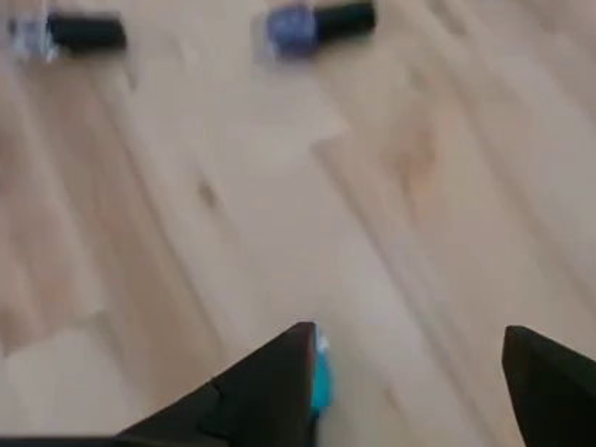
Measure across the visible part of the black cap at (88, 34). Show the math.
True size ≈ 3.4 cm
Endpoints: (51, 34), (125, 34)
Size in the image = 125 - 51 = 74 px
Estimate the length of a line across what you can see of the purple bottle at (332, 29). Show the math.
True size ≈ 5.5 cm
Endpoints: (266, 31), (373, 28)
Size in the image = sqrt((373 - 266)^2 + (31 - 28)^2) = 107 px
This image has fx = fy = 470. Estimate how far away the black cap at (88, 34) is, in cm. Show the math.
Depth = focal length * true size / size in the image = 470 * 3.4 / 74 = 21.6 cm
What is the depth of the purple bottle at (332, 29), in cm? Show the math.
Depth = focal length * true size / size in the image = 470 * 5.5 / 107 = 24.2 cm
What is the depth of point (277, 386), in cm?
7.6
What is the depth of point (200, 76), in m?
0.238
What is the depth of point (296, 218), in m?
0.216
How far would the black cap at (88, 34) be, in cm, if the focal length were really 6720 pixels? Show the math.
Depth = focal length * true size / size in the image = 6720 * 3.4 / 74 = 308.8 cm
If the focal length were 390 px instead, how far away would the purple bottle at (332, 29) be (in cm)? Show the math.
Depth = focal length * true size / size in the image = 390 * 5.5 / 107 = 20.0 cm
